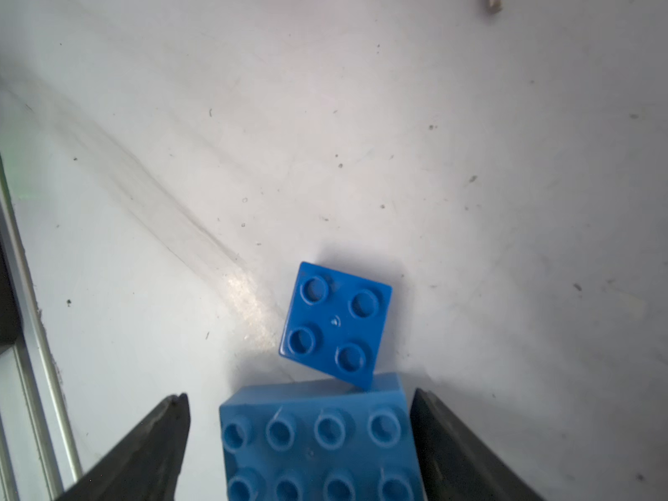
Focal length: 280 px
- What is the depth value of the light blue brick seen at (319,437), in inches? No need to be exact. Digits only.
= 3
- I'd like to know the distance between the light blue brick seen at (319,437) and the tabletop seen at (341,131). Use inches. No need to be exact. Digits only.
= 4
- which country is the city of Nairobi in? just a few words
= Kenya
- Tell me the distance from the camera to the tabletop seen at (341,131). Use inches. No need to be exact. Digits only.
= 5
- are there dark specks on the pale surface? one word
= Yes
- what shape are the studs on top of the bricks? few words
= Round, with hollow centers
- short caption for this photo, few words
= Gripper with toy bricks on a speckled white surface
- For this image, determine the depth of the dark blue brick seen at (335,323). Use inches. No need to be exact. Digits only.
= 4
